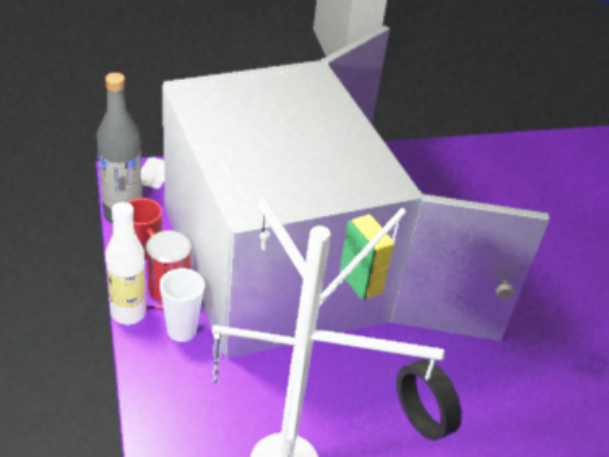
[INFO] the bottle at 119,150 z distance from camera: 149 centimeters
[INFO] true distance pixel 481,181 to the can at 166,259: 74 centimeters
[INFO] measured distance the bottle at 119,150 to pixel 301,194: 39 centimeters
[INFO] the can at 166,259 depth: 140 centimeters
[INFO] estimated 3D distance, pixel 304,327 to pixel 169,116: 58 centimeters
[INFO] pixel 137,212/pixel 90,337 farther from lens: Pixel 90,337
